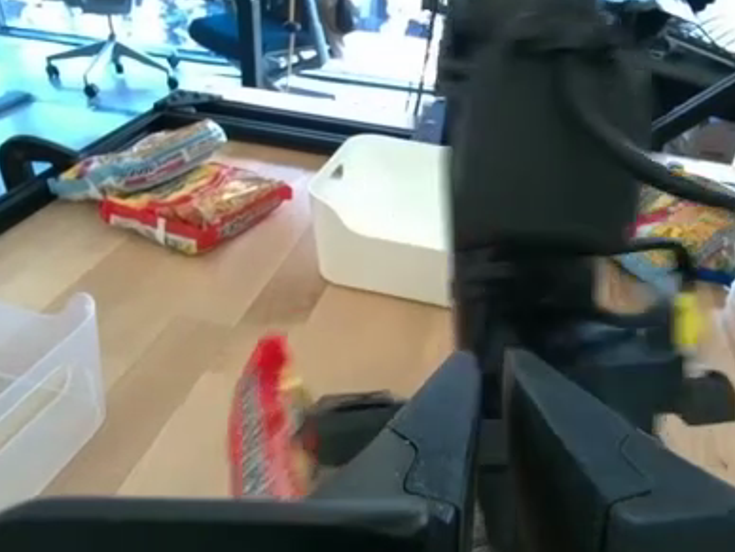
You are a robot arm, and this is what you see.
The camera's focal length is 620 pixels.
1. Now determine: the point at [25, 50] or the point at [358, 357], which is farther from the camera?
A: the point at [358, 357]
B: the point at [25, 50]
B
2. How much greater is the camera distance to the point at [93, 36] than to the point at [705, 27]?
A: 139 centimetres
B: 97 centimetres
C: 286 centimetres
D: 200 centimetres
C
3. How far are the point at [718, 340] and the point at [705, 27] from each other?
A: 107 centimetres
B: 70 centimetres
B
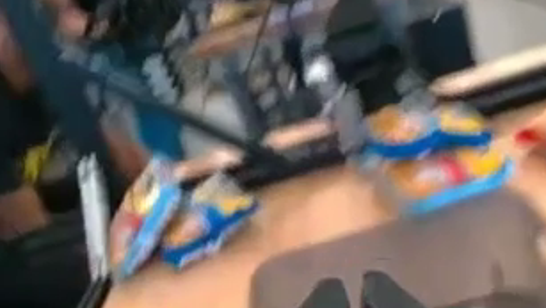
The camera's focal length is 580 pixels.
4. How far are the point at [228, 228] and the point at [235, 283] from each other?
A: 8 centimetres
B: 13 centimetres
A
